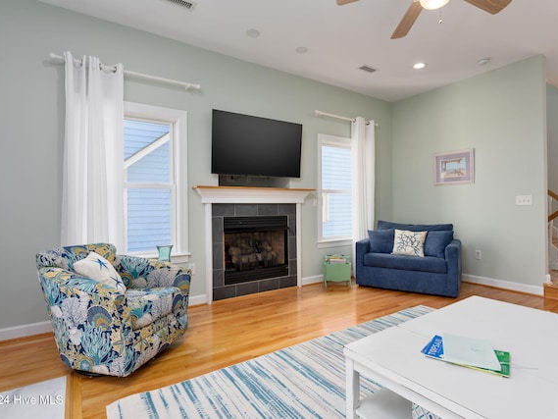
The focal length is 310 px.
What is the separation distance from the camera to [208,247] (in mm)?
3625

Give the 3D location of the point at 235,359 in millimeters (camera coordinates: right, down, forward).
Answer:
(-306, 1074, 2251)

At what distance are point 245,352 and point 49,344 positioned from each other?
5.36 feet

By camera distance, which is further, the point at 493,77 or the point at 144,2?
the point at 493,77

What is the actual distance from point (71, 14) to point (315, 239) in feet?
11.9

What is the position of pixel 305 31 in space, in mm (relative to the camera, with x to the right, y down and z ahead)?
(278, -1836, 3240)

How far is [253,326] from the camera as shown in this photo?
9.46 ft

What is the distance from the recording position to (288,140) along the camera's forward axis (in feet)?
13.6

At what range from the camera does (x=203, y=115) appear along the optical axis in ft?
11.9

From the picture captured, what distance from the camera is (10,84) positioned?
8.88 ft

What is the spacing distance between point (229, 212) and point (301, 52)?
207cm

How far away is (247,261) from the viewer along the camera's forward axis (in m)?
4.02

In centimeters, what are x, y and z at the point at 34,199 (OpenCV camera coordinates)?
(-212, -8, 279)

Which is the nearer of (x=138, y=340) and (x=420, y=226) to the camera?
(x=138, y=340)

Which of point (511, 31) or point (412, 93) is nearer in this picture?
point (511, 31)

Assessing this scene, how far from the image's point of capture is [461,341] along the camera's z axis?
4.52ft

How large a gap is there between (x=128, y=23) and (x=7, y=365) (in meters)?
3.09

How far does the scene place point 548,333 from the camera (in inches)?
59.4

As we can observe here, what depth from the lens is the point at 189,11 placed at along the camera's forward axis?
2.91 metres

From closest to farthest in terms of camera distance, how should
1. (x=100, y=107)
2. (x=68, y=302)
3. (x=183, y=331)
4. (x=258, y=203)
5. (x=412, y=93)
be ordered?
1. (x=68, y=302)
2. (x=183, y=331)
3. (x=100, y=107)
4. (x=258, y=203)
5. (x=412, y=93)

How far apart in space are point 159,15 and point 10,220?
7.36 feet

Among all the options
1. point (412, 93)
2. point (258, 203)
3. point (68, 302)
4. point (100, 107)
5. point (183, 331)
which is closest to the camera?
point (68, 302)

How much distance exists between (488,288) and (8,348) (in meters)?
5.20
